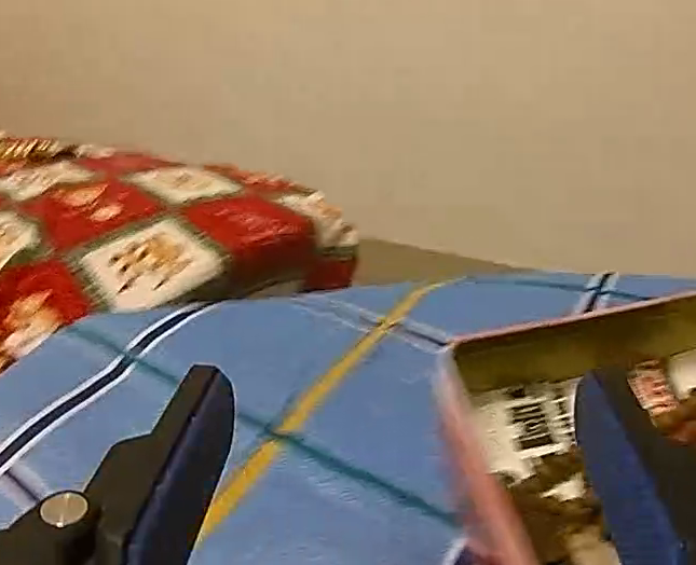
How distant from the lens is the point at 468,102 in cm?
127.1

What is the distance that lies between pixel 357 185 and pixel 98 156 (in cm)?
92.5

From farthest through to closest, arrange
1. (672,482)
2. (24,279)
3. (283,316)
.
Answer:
(24,279)
(283,316)
(672,482)

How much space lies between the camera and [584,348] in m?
0.238

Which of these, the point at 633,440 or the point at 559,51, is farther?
the point at 559,51

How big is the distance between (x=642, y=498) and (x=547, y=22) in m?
1.207

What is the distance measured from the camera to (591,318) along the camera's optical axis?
0.755 feet

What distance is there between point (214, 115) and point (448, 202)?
1.964 ft

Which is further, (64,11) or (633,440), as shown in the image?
(64,11)

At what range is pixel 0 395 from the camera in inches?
9.86

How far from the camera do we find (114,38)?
155.2cm

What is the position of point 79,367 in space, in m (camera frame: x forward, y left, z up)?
(0.269, 0.116, -0.038)

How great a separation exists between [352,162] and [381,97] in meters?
0.169

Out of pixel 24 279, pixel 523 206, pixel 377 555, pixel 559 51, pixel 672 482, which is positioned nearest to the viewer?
pixel 672 482

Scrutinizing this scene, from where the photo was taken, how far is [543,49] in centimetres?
115.7

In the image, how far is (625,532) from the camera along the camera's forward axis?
0.090 metres

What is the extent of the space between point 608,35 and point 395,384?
1.065 m

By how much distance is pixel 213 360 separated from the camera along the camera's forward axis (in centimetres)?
27.2

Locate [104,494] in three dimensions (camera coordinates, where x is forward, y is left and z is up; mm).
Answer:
(85, 34, -30)

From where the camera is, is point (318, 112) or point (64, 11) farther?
point (64, 11)

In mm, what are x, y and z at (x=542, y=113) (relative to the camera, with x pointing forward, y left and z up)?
(1220, -375, 324)

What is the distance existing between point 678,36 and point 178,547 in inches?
48.34

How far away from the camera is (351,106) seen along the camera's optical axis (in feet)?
4.523
